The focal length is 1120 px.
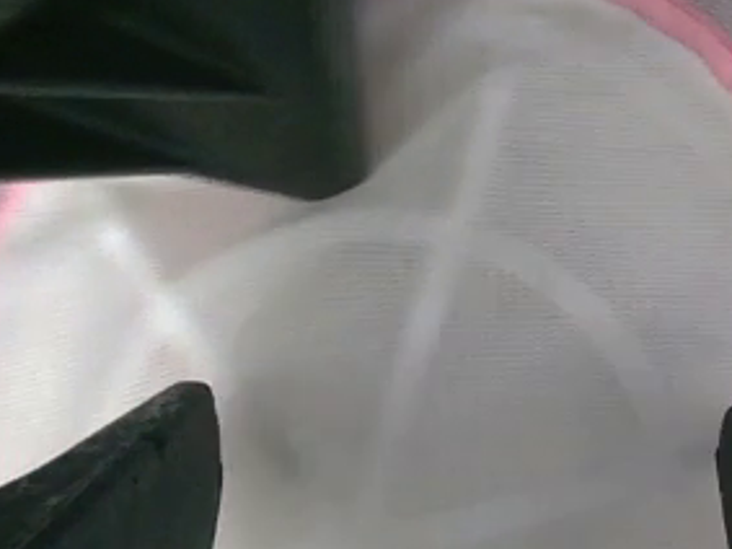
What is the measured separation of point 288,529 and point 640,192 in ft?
0.24

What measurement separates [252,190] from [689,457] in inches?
2.87

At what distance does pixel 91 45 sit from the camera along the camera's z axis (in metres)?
0.12

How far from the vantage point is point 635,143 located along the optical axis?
15.7cm

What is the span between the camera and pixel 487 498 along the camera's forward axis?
0.16 metres

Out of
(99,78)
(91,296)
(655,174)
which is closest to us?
(99,78)

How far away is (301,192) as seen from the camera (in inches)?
6.36

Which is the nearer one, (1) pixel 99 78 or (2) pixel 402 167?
(1) pixel 99 78

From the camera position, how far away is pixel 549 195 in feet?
0.52

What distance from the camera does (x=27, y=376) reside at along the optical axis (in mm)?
182

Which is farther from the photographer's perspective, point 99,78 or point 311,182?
point 311,182

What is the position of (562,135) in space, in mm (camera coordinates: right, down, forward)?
(29, -20, 159)

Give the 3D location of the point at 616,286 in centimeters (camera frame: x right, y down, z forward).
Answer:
(3.6, 0.2, 15.8)

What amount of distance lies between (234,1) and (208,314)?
0.200 ft

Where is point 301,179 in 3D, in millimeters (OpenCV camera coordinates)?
(-8, -13, 158)

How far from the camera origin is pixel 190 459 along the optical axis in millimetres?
140

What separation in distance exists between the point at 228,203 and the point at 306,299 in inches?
0.73

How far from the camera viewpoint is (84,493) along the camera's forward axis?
0.354 feet

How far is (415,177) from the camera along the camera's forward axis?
16.3 cm

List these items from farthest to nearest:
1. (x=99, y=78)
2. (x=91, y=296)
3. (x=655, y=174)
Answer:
1. (x=91, y=296)
2. (x=655, y=174)
3. (x=99, y=78)

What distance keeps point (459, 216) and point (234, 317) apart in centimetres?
3.7

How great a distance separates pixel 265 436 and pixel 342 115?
5.2cm

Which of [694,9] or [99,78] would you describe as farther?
[694,9]
